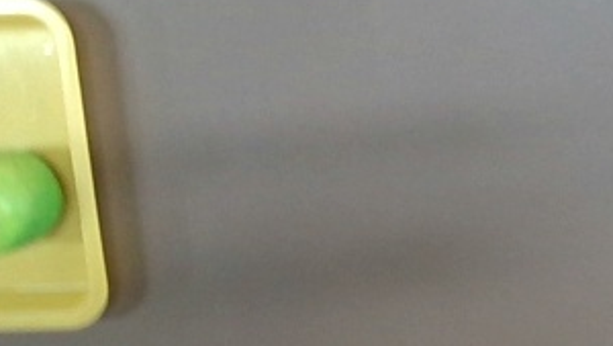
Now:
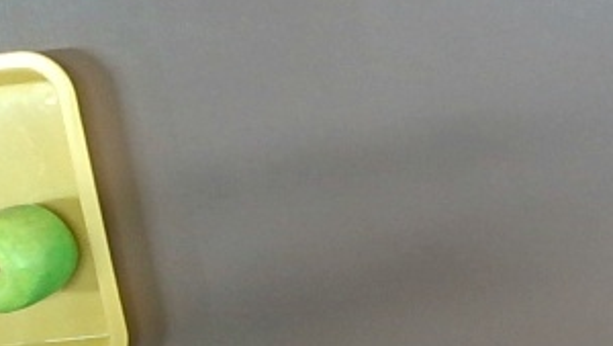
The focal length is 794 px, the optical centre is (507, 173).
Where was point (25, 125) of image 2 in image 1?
[21, 71]
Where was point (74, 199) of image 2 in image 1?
[64, 149]
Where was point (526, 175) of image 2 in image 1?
[516, 160]
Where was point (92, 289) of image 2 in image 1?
[76, 241]
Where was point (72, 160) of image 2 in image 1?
[65, 110]
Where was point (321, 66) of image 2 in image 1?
[323, 36]
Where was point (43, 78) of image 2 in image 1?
[43, 25]
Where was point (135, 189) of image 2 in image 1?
[127, 143]
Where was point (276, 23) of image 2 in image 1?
out of view
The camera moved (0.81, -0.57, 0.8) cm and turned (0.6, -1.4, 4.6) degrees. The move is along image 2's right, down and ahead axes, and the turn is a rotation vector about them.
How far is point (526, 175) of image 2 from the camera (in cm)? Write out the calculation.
Same point in image 1: (516, 160)
Lens distortion: small
Corrected for the turn = (516, 160) rotated by (-0.6, 1.4, -4.6) degrees = (535, 167)
Disparity in x = 535 - 526 = 9 px, too small to triangulate
Depth by eye ≈ 61.9 cm
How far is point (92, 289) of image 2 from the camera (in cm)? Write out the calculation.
Same point in image 1: (76, 241)
Lens distortion: small
Corrected for the turn = (76, 241) rotated by (-0.6, 1.4, -4.6) degrees = (107, 282)
Disparity in x = 107 - 92 = 15 px
Pixels from centre = 107 - 507 = -400 px
Depth = (focal length * move right - pixels from centre * move ahead) / disparity = (794 * 0.81 - (-400) * 0.8) / 15 = (643.14 - (-320)) / 15 = 963.14 / 15 = 64.2 cm
